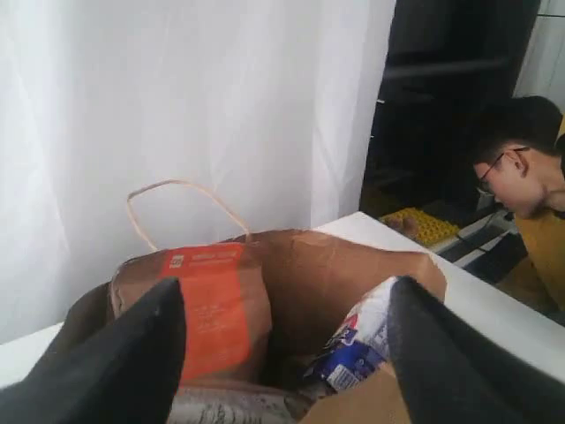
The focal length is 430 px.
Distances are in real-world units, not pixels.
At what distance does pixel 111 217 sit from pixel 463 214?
1866 millimetres

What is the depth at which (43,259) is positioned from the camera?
584 mm

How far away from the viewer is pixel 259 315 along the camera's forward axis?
326 mm

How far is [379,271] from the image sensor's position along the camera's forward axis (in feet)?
1.163

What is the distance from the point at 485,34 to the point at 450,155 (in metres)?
0.589

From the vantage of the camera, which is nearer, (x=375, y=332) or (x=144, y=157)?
(x=375, y=332)

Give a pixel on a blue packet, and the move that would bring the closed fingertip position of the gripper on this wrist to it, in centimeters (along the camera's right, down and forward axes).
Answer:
[349, 354], offset (4.1, 7.1, 15.6)

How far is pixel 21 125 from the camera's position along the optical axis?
1.661 ft

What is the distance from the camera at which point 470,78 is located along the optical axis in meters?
2.107

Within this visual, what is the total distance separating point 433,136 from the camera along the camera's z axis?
2.289 meters

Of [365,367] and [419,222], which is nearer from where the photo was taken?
[365,367]

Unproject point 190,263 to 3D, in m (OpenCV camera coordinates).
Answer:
(-0.063, 0.050, 0.302)

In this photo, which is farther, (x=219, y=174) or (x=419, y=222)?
(x=419, y=222)

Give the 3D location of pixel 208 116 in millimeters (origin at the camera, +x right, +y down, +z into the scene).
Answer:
(-108, -113, 645)

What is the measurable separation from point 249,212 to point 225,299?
0.469 metres

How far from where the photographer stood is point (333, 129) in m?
0.832

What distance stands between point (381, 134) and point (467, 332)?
2319 millimetres

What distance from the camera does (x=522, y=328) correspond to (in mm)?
665
